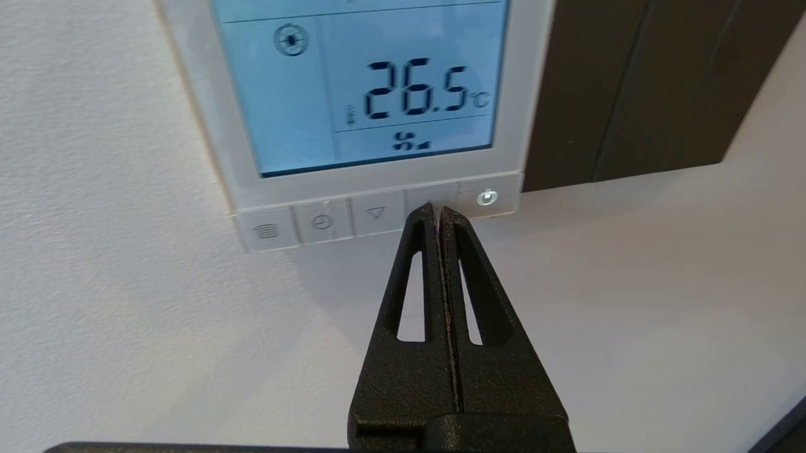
Judging by the image, how wide do you think the button at (379, 216) is in centimeters?
Answer:
1.6
